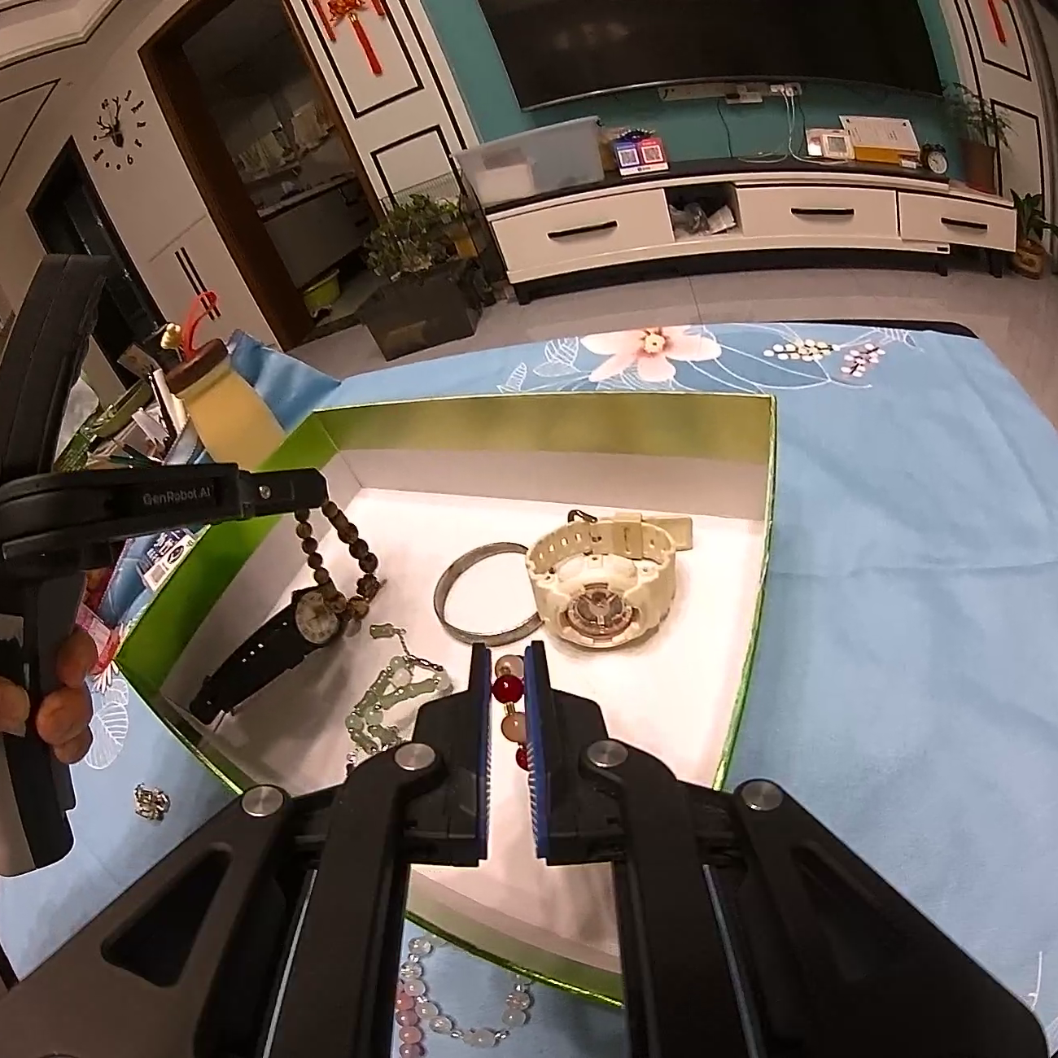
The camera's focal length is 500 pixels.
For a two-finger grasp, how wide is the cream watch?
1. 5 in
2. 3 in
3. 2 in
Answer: 3. 2 in
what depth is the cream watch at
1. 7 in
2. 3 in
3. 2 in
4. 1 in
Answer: 1. 7 in
